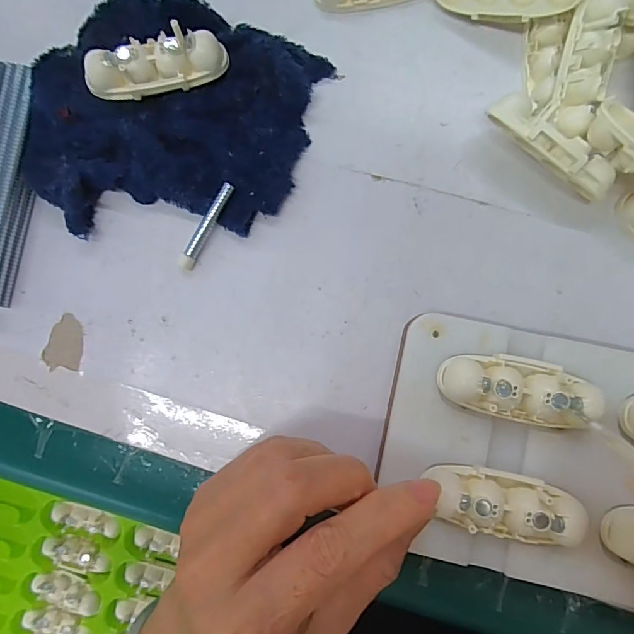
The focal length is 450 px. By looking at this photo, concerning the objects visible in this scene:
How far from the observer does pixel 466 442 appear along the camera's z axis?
18.9 cm

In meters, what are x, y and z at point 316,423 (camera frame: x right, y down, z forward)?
(0.000, 0.050, 0.212)

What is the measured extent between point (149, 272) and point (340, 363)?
0.340ft

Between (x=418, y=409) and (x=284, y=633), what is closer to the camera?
(x=284, y=633)

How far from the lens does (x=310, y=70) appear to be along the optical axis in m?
0.223

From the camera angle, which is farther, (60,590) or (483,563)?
(60,590)

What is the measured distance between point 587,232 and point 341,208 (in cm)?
11.4

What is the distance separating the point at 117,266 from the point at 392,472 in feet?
0.532

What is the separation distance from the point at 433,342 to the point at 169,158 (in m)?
0.149

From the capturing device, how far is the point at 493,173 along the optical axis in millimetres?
216

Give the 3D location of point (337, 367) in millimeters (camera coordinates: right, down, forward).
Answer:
(10, 24, 214)

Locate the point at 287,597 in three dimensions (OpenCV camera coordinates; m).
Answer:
(-0.009, 0.084, 0.135)

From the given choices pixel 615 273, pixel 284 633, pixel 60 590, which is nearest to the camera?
pixel 284 633

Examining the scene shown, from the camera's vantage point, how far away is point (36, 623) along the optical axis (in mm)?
383

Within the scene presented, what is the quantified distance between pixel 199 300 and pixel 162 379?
4.1 cm

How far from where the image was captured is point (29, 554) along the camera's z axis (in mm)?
384

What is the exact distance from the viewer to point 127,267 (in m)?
0.224

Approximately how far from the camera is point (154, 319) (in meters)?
0.220

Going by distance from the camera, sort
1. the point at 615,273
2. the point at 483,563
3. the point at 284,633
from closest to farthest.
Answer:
1. the point at 284,633
2. the point at 483,563
3. the point at 615,273

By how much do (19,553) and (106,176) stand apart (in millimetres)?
354

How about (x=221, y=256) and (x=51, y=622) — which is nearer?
(x=221, y=256)

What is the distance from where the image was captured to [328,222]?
0.219m

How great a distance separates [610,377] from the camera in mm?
187
